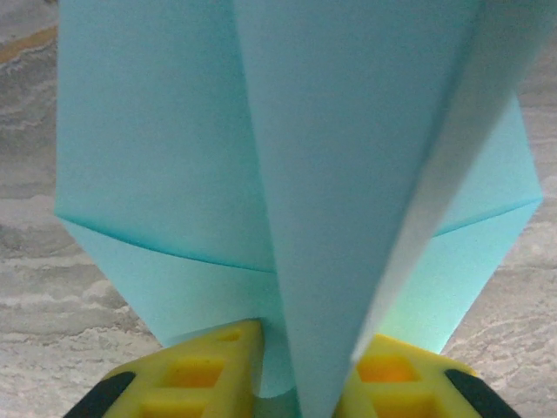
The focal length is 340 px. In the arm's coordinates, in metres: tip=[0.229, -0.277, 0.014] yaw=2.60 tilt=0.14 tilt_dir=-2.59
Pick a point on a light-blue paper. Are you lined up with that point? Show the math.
Light-blue paper: pixel (248, 143)
Spot straight below the gripper: (287, 338)
Offset right in the image ≈ -0.007 m
Offset up in the image ≈ 0.053 m
Image right, in the arm's axes = (cos(yaw), sin(yaw)) = (cos(2.60), sin(2.60)) = (-0.857, 0.516)
Image up, in the arm's axes = (-sin(yaw), cos(yaw)) = (-0.516, -0.857)
Move = offset right * image right + offset up * image up = -0.007 * (-0.857, 0.516) + 0.053 * (-0.516, -0.857) = (-0.021, -0.049) m
Target = tip + move = (0.229, -0.277) + (-0.021, -0.049) = (0.208, -0.326) m
Distance to move = sqrt((-0.021)^2 + (-0.049)^2) = 0.053 m
Lined up (within 0.02 m)? 0.053 >= 0.02, so no
